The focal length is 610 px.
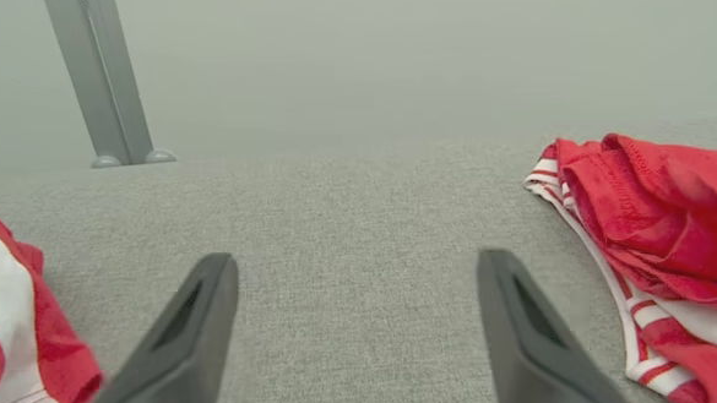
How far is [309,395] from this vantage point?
0.746 ft

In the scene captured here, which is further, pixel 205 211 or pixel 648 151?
pixel 205 211

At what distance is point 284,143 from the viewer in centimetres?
74.4

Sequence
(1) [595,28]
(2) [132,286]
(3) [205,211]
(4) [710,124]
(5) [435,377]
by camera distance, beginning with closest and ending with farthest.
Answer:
(5) [435,377], (2) [132,286], (3) [205,211], (4) [710,124], (1) [595,28]

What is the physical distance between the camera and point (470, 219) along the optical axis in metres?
0.327

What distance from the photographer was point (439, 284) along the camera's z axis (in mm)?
279

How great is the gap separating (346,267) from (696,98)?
0.634m

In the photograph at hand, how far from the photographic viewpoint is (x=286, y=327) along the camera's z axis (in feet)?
0.851

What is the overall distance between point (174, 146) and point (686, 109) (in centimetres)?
62.5

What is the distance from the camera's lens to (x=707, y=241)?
0.233 m

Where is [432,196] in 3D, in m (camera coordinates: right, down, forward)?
(0.043, -0.002, 0.353)

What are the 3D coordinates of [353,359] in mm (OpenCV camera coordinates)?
(-2, 64, 242)

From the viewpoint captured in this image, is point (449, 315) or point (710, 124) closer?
point (449, 315)

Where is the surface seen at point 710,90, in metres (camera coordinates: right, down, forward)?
(0.422, -0.133, 0.745)

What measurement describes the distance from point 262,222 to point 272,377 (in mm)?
117

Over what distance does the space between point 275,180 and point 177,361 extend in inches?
11.91

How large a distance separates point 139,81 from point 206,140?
0.102 meters

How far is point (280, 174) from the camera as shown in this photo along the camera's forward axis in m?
0.393

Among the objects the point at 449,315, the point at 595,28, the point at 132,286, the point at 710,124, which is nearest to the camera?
the point at 449,315

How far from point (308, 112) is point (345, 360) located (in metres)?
0.515

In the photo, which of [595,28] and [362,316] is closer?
[362,316]

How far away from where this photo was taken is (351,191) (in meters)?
0.364

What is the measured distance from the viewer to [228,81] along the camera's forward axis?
70.1 cm
